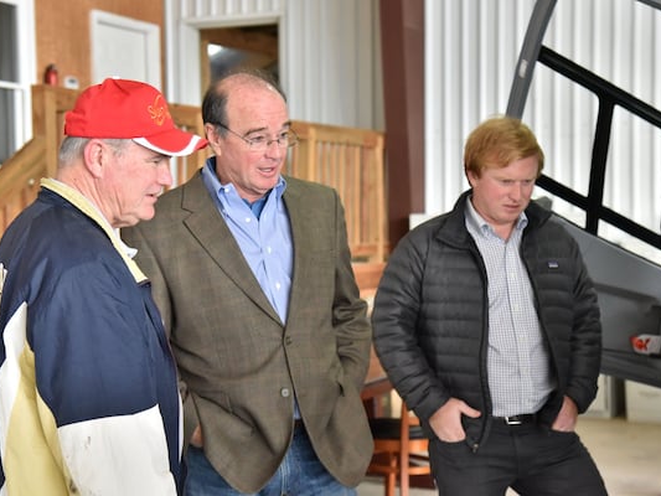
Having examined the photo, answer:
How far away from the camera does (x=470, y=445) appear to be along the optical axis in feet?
8.33

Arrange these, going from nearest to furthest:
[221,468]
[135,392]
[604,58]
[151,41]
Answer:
[135,392] → [221,468] → [604,58] → [151,41]

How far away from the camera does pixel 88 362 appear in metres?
1.52

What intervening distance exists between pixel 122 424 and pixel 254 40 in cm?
962

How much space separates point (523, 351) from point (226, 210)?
826 millimetres

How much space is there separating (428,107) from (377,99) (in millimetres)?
929

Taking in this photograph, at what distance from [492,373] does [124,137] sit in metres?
1.25

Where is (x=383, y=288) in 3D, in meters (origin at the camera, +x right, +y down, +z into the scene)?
(0.14, 0.11, 2.65)

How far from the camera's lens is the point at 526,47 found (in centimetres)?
323

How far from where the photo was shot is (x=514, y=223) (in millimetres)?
2644

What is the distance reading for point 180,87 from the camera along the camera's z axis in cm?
962

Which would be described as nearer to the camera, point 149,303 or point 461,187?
point 149,303

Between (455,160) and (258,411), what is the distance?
6201 mm

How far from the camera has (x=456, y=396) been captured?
2.59 m

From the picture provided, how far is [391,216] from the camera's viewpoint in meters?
8.38

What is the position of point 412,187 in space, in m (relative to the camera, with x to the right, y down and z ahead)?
(0.66, -0.49, 8.22)

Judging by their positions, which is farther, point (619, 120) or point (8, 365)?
point (619, 120)

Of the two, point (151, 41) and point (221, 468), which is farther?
point (151, 41)

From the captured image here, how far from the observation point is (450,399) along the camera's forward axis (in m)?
2.56

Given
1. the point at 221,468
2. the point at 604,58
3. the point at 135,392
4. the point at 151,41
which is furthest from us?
the point at 151,41

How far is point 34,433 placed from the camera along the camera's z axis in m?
1.58

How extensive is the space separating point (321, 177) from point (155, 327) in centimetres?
609

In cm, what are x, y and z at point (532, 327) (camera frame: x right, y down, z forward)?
(51, 20, 256)
